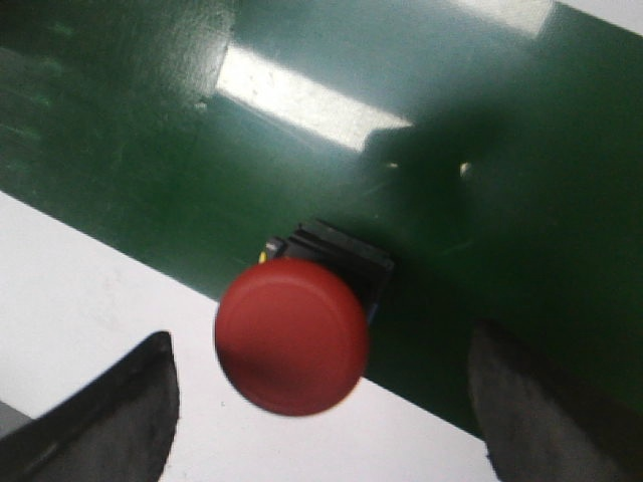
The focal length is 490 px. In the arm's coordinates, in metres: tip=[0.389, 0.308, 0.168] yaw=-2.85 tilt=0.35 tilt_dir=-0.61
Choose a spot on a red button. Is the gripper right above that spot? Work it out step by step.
Red button: pixel (291, 331)
Going straight down, the gripper lands at: (330, 365)
Error right in the image ≈ -0.005 m
Error up in the image ≈ 0.013 m
Image right, in the arm's axes = (cos(yaw), sin(yaw)) = (cos(-2.85), sin(-2.85)) = (-0.958, -0.287)
Image up, in the arm's axes = (-sin(yaw), cos(yaw)) = (0.287, -0.958)
Move = error right × image right + error up × image up = -0.005 × (-0.958, -0.287) + 0.013 × (0.287, -0.958) = (0.009, -0.011) m
Goal = tip + move = (0.389, 0.308) + (0.009, -0.011) = (0.398, 0.297) m
Length of the move = √(0.009² + (-0.011)²) = 0.014 m
Lined up (within 0.02 m)? 0.014 < 0.02, so yes
